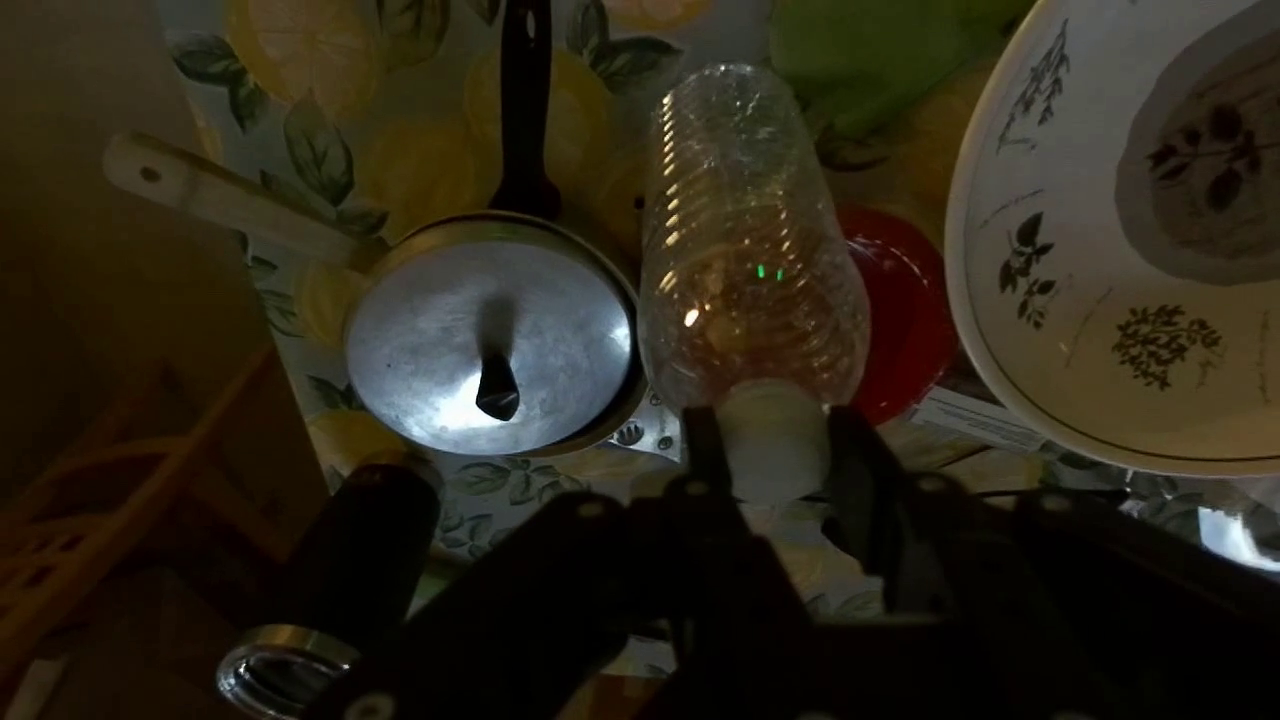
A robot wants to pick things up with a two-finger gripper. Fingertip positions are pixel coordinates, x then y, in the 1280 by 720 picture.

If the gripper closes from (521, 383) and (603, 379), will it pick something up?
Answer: No

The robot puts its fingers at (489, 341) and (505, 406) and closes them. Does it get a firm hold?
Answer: Yes

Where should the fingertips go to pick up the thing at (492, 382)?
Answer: [[456, 374], [537, 374]]

